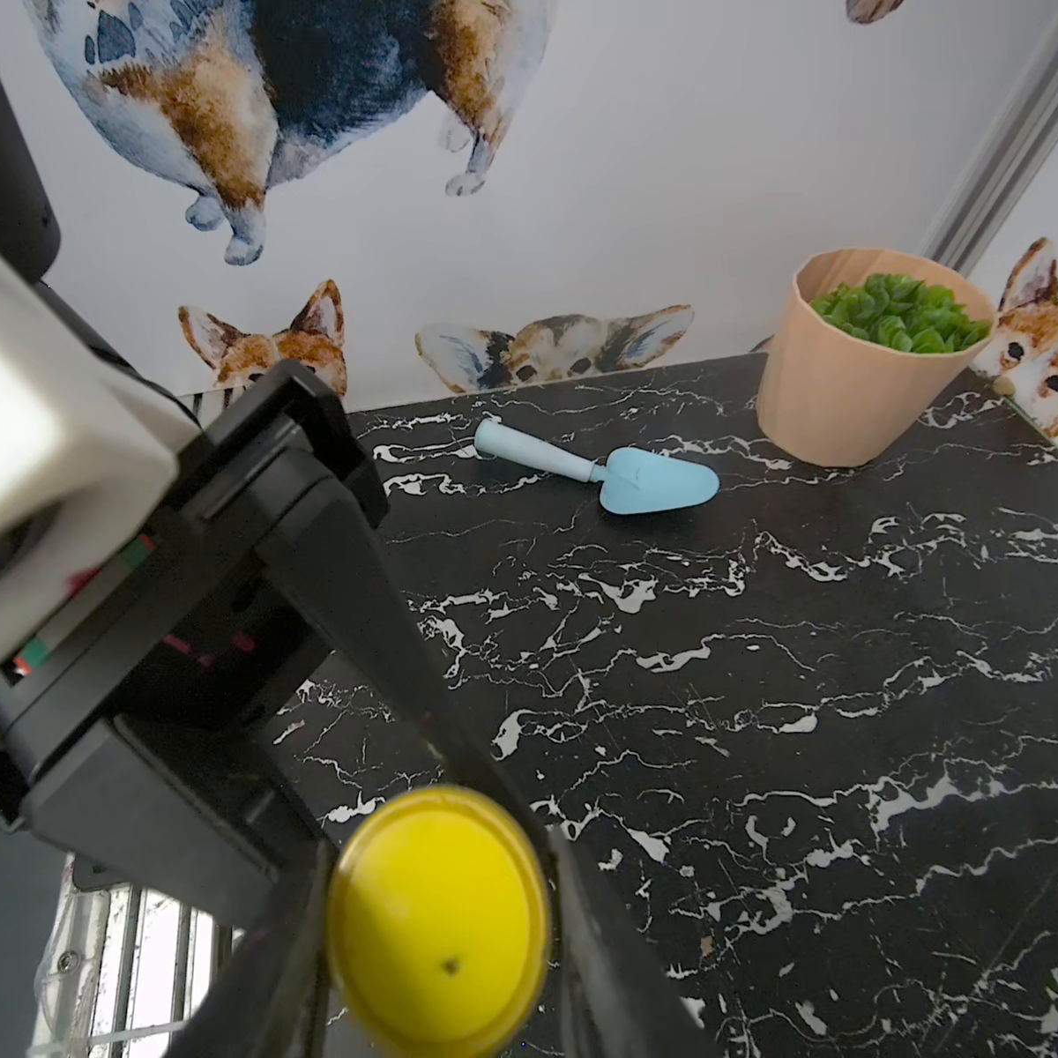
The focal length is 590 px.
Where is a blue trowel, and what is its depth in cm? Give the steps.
Pixel: (648, 482)
Endpoints: (477, 451), (709, 498)
Apparent span = sqrt((709 - 477)^2 + (498 - 451)^2) = 237 px
Physical span: about 18.8 cm
Depth = focal length * physical span / apparent span = 590 * 18.8 / 237 = 46.8 cm
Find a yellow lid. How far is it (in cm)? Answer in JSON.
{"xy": [436, 890], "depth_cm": 8.2}
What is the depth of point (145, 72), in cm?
39.4
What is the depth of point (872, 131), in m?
0.496
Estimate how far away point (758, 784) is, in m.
0.359
